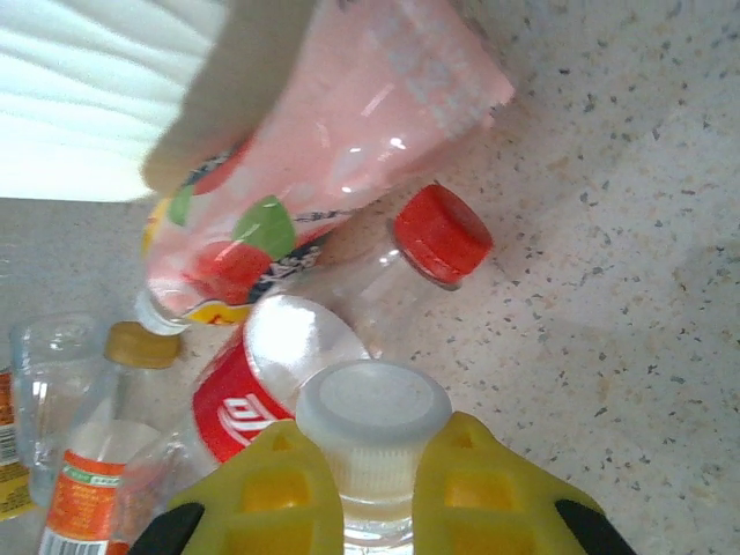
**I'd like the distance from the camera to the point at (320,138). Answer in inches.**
The camera is 5.5 in from the point at (320,138).

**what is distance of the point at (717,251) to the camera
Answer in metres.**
The point at (717,251) sits about 0.128 m away.

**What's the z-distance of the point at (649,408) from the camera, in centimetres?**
Looks like 13.9 cm.

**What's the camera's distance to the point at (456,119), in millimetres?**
Somewhere near 129 mm.

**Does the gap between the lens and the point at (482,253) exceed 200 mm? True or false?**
false

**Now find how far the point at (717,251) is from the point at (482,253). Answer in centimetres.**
About 6.6 cm.

